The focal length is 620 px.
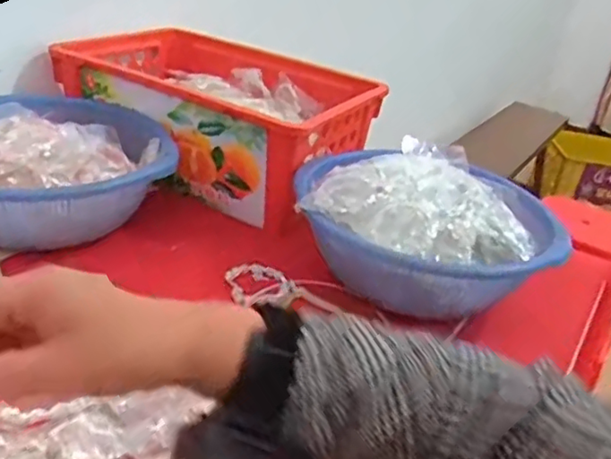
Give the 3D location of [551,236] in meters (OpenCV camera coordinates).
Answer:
(0.238, 0.006, 0.596)

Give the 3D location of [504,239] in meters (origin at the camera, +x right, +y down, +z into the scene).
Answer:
(0.184, 0.010, 0.569)

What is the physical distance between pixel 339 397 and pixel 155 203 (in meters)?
0.462

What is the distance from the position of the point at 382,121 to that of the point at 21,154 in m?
2.449

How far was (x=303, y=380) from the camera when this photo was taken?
11.86 inches

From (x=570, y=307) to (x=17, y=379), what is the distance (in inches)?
29.21

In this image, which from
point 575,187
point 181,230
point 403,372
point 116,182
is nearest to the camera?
point 403,372

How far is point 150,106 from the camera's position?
71.6 cm

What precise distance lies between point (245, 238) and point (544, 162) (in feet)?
6.299

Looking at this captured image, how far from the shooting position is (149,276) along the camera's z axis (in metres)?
0.614

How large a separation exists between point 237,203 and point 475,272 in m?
0.298

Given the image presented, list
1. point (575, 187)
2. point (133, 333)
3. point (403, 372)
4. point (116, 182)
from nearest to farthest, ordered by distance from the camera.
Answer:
point (133, 333) < point (403, 372) < point (116, 182) < point (575, 187)

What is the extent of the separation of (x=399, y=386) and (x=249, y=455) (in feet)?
0.278

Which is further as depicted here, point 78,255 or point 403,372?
point 78,255

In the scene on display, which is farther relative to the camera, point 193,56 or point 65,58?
point 193,56

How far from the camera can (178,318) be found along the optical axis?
288mm

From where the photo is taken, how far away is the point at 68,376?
0.289 meters

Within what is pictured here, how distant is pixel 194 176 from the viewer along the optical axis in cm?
72.0

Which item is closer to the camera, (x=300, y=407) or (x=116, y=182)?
(x=300, y=407)

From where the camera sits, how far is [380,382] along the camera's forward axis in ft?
1.020

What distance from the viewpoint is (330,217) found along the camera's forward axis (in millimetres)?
555

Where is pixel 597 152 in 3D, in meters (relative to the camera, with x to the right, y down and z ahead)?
(1.172, -0.308, 2.478)

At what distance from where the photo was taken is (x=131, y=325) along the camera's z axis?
288 millimetres
